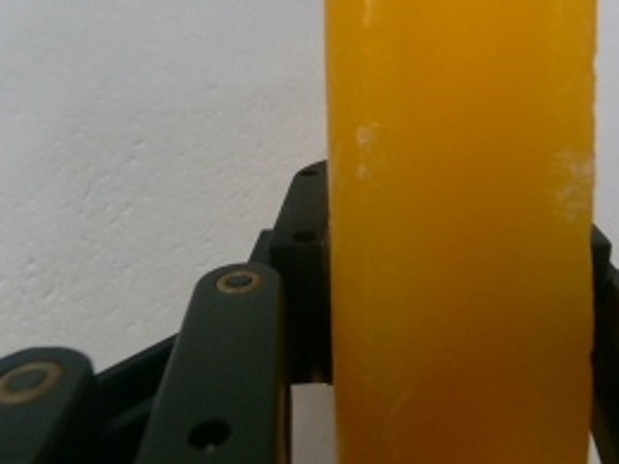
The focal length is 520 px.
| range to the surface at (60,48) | 14.3 centimetres |
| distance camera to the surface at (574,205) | 6.6 centimetres |
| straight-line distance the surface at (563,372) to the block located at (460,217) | 2.7 centimetres |
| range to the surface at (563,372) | 6.9 centimetres |
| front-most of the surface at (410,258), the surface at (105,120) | the surface at (410,258) |
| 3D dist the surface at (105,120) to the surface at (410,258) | 10.5 centimetres |
